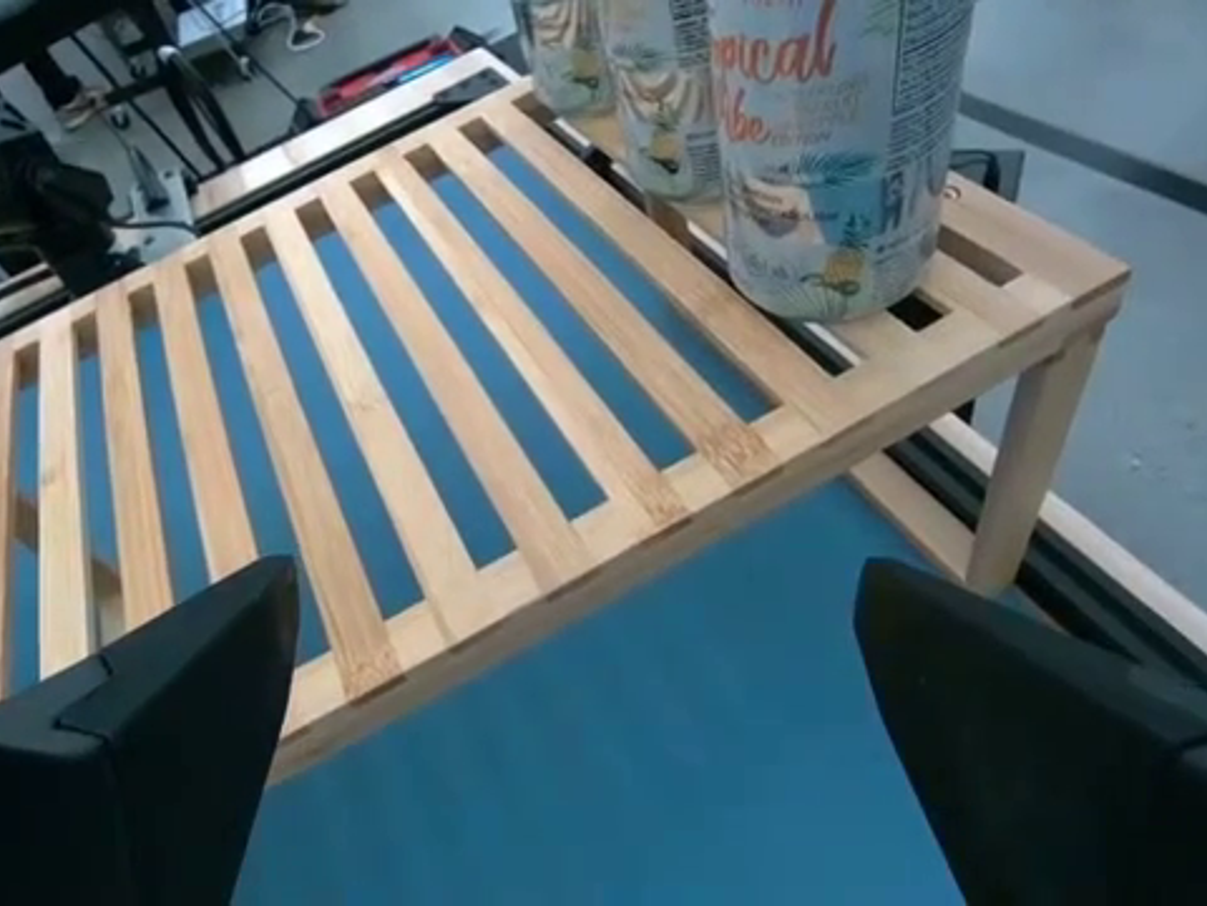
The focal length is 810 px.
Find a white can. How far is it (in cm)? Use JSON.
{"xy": [836, 66], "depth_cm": 17.0}
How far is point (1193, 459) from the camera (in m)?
1.207
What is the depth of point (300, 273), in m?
0.324
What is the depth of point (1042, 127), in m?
1.792
